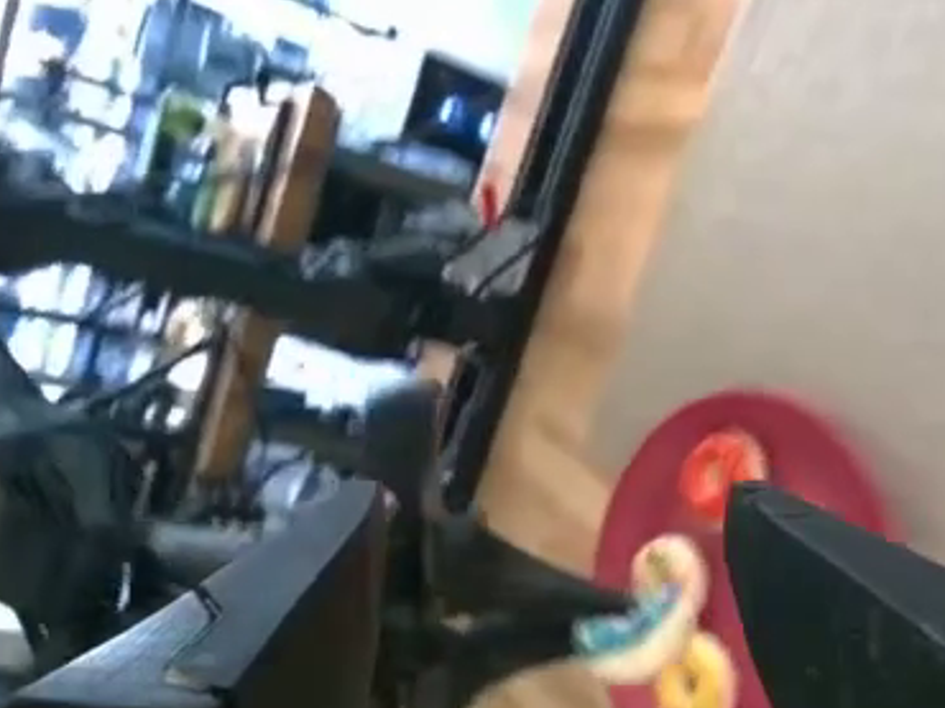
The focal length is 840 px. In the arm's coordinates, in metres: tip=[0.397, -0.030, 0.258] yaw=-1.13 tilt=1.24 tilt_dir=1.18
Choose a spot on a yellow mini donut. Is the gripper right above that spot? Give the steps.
Yellow mini donut: at (695, 681)
Spot straight below the gripper: right of the image
Offset right in the image ~ -0.247 m
Offset up in the image ~ 0.005 m
Image right, in the arm's axes = (cos(yaw), sin(yaw)) = (cos(-1.13), sin(-1.13)) = (0.427, -0.904)
Image up, in the arm's axes = (-sin(yaw), cos(yaw)) = (0.904, 0.427)
Move = offset right * image right + offset up * image up = -0.247 * (0.427, -0.904) + 0.005 * (0.904, 0.427) = (-0.101, 0.225) m
New position = tip + move = (0.397, -0.030) + (-0.101, 0.225) = (0.296, 0.195) m
Length of the move = sqrt((-0.101)**2 + 0.225**2) = 0.247 m
Lined up (within 0.02 m)? 0.247 >= 0.02, so no
